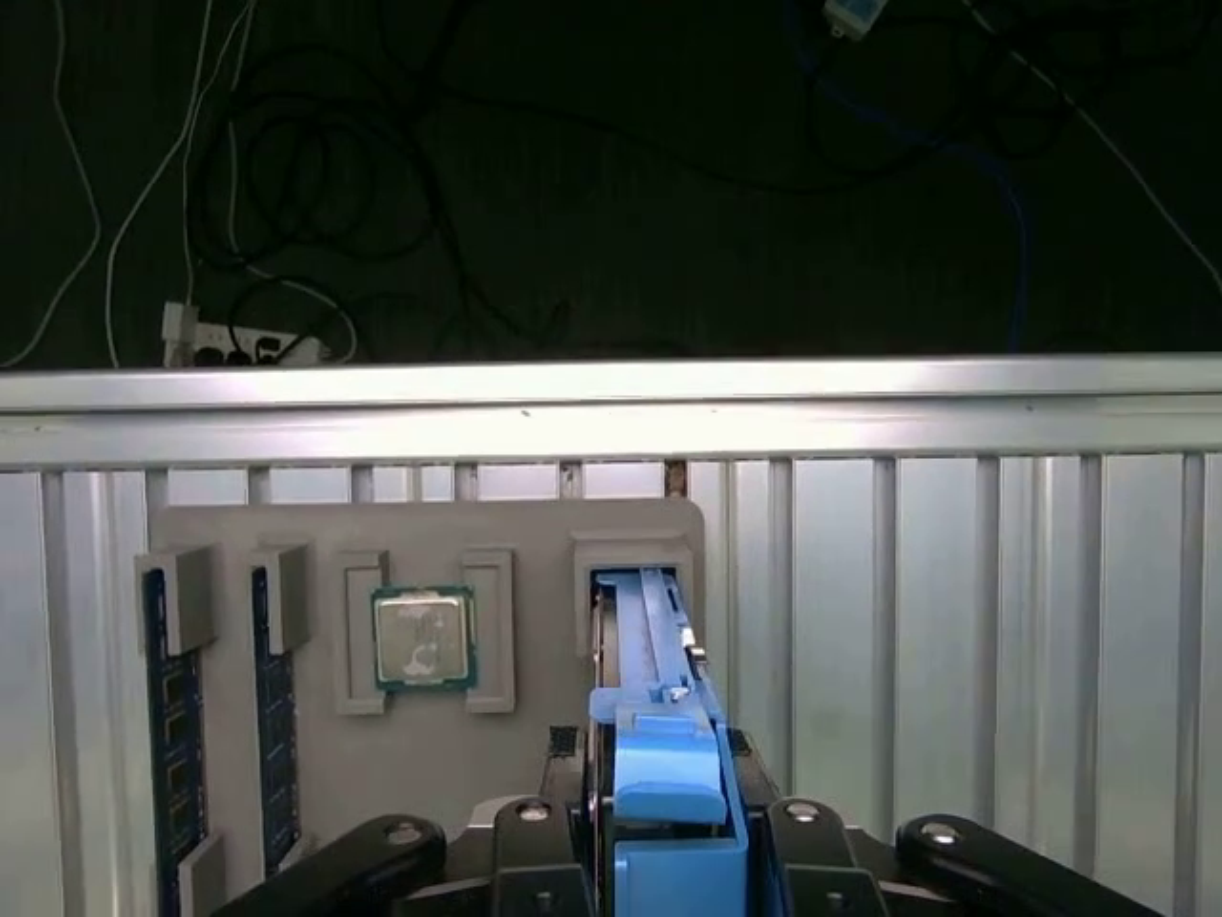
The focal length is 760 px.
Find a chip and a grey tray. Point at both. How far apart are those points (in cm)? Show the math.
Chip: pixel (422, 637), depth ~ 27.0 cm
Grey tray: pixel (251, 545), depth ~ 27.7 cm
Offset across the image ~ 7.3 cm
Depth offset = 27.7 - 27.0 = 0.7 cm
Straight-line distance = sqrt(offset across the image**2 + depth offset**2) = sqrt(7.3**2 + 0.7**2) = 7.3 cm
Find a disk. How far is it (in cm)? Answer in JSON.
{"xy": [648, 640], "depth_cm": 18.7}
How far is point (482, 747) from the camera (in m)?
0.28
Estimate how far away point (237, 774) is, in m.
0.28
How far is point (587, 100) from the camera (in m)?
1.08
